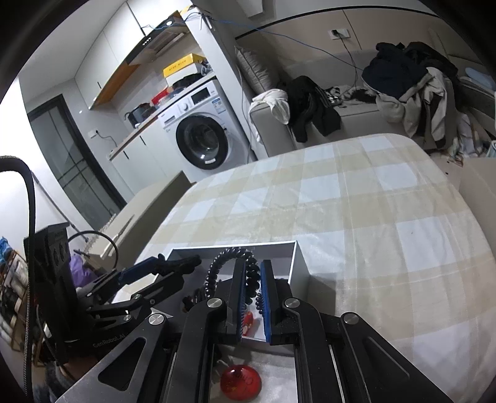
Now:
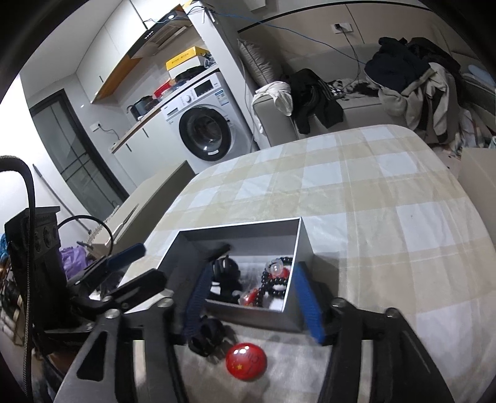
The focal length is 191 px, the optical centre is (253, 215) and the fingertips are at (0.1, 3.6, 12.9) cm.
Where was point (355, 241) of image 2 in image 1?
[352, 261]
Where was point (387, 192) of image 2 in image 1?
[387, 207]
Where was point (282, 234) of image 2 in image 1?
[277, 256]
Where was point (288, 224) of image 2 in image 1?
[283, 247]
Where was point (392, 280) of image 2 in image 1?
[390, 301]
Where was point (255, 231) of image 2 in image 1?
[249, 252]
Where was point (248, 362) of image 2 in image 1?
[243, 384]
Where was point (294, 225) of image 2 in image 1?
[290, 248]
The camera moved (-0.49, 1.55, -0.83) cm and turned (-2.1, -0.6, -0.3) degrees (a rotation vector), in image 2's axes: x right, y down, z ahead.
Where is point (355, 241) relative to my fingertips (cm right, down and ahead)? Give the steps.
Match in image 1: (352, 261)
Lens distortion: too large to triangulate
Depth by eye ≈ 20.8 cm
Right of the camera ≈ 12.3 cm
Down from the camera ≈ 3.2 cm
From the fingertips = (right, down, depth) - fingertips = (12.3, 3.2, 20.8) - (0.1, 3.6, 12.9) = (12.2, -0.4, 7.9) cm
Would closing now pinch that exact spot? no
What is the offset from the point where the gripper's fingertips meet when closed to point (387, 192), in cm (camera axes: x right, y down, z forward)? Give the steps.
Match in image 1: (387, 207)
Lens distortion: too large to triangulate
Depth by eye ≈ 23.4 cm
Right of the camera ≈ 20.1 cm
Down from the camera ≈ -3.4 cm
From the fingertips = (right, down, depth) - fingertips = (20.1, -3.4, 23.4) - (0.1, 3.6, 12.9) = (20.0, -7.0, 10.5) cm
Would closing now pinch that exact spot? no
